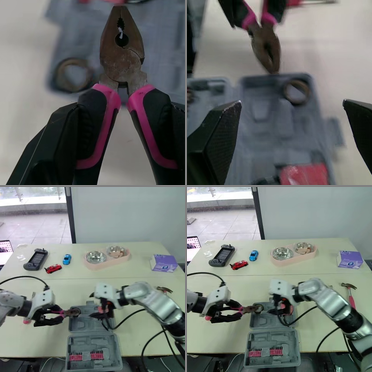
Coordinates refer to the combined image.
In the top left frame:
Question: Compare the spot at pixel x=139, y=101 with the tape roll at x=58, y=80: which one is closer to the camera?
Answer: The spot at pixel x=139, y=101

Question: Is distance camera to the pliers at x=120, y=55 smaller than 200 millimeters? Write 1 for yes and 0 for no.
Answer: 1

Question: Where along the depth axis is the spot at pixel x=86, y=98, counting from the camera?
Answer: 94 millimeters

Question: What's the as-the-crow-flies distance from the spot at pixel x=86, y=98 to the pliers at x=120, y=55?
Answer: 37 millimeters

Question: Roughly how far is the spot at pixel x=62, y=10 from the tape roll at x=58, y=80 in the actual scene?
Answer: 88 millimeters

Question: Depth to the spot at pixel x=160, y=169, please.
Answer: 75 millimeters

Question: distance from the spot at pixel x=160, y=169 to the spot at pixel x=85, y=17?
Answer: 201 millimeters

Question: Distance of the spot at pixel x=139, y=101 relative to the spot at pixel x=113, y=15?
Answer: 65 millimeters

